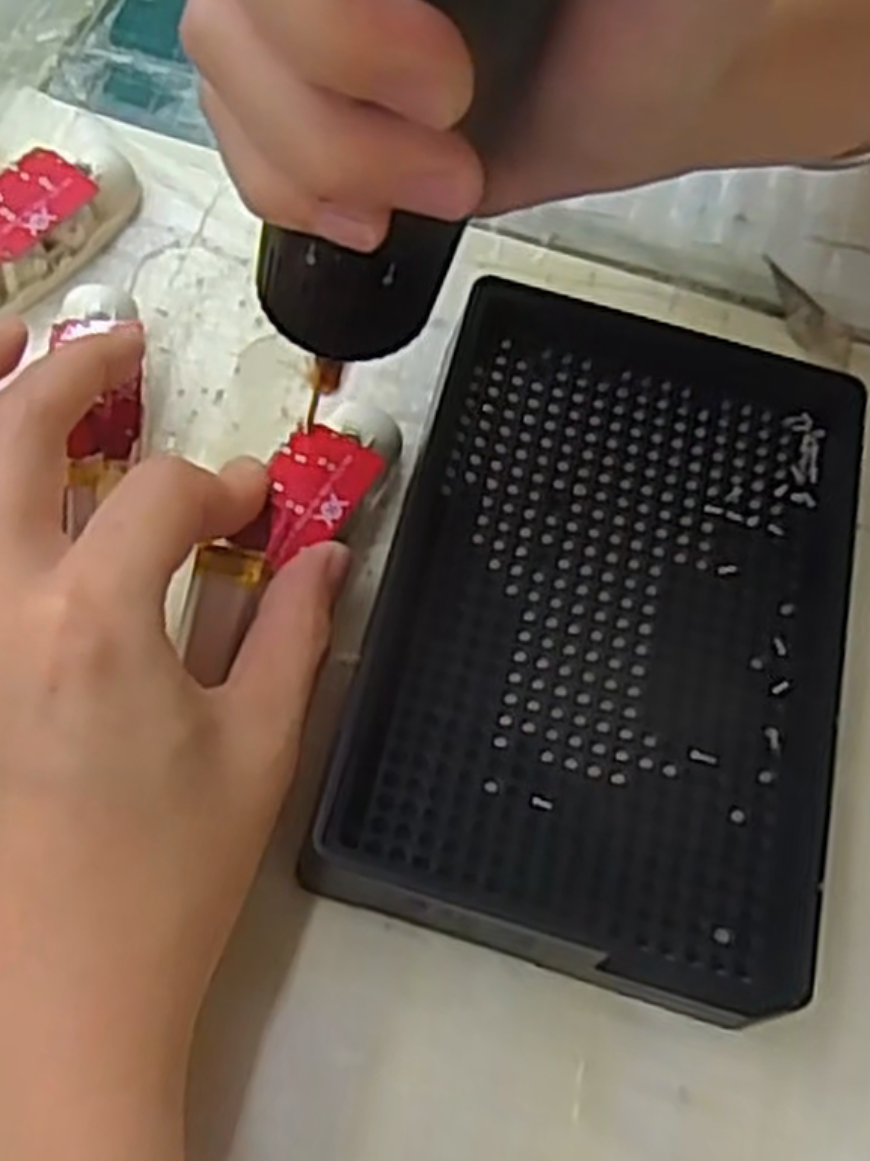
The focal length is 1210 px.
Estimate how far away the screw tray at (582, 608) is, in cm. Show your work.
Opposite edges: (725, 341), (547, 968)
Real span ~ 13.7 cm
Apparent span = sqrt((725 - 547)**2 + (968 - 341)**2) = 652 px
Distance = focal length * real span / apparent span = 1210 * 13.7 / 652 = 25.4 cm
